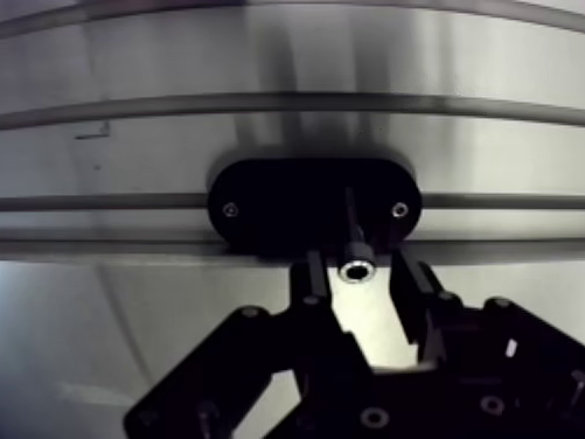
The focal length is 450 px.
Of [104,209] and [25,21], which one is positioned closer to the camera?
[25,21]

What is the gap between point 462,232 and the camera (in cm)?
23.1

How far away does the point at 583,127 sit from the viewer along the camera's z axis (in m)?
0.200

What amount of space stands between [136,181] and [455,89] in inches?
6.42

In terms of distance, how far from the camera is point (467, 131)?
204mm

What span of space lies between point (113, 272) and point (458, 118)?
19.6 centimetres

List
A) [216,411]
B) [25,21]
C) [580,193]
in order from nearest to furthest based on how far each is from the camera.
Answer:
[216,411], [25,21], [580,193]

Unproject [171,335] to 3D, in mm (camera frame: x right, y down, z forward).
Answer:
(-72, 69, 253)

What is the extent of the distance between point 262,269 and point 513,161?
14.2cm

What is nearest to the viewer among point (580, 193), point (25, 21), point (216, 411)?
point (216, 411)

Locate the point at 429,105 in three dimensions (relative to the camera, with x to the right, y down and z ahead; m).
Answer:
(0.065, -0.054, 0.202)

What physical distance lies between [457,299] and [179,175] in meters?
0.144

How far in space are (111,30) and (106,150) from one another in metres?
0.060

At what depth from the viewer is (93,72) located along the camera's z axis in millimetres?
191

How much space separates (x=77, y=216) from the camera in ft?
0.752

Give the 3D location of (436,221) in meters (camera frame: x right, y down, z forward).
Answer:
(0.075, 0.001, 0.228)

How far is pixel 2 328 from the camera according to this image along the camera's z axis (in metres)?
0.259

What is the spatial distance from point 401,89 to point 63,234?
0.198 m

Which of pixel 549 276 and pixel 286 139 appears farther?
pixel 549 276

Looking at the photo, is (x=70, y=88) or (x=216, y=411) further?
(x=70, y=88)

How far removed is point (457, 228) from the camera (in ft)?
0.754

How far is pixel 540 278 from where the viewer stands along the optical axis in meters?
0.230

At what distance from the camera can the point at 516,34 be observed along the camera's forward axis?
0.589 ft
